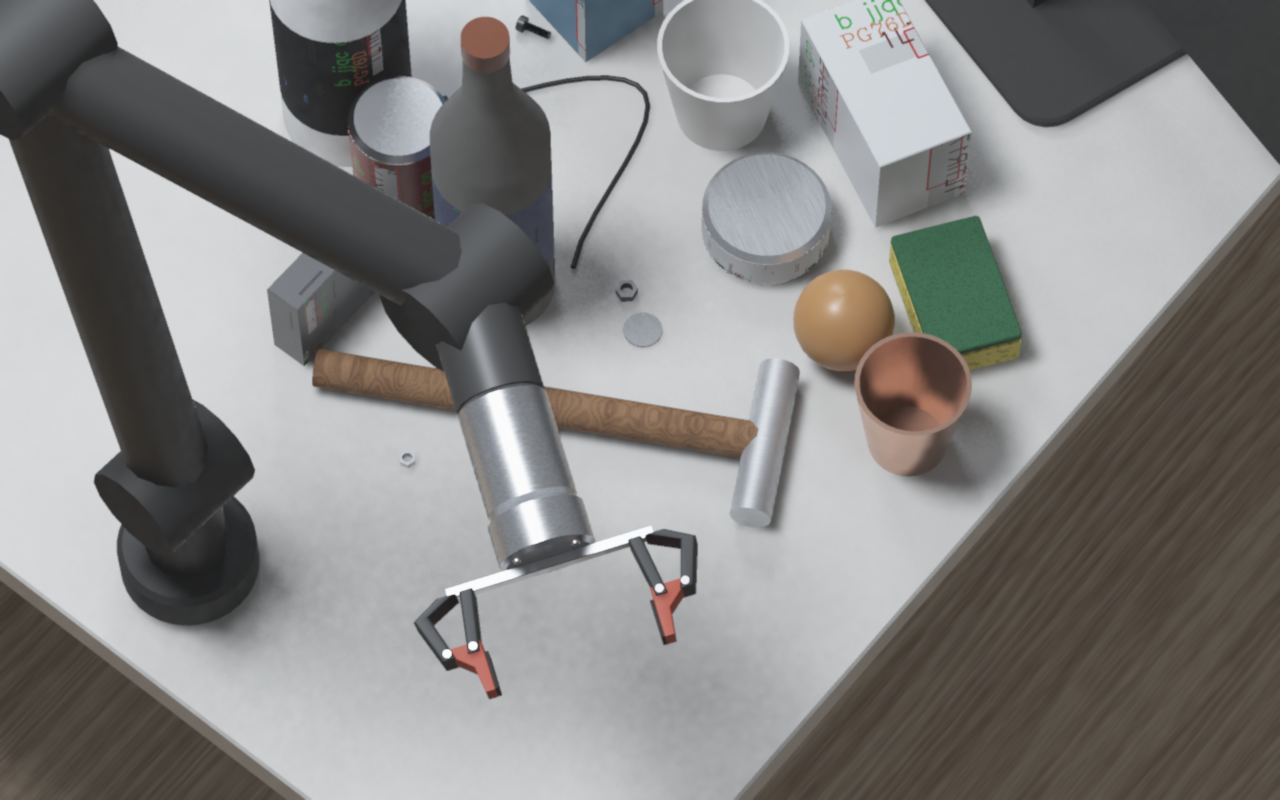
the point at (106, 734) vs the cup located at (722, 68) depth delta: 0.53m.
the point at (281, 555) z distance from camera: 3.21m.
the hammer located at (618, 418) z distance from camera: 3.23m.
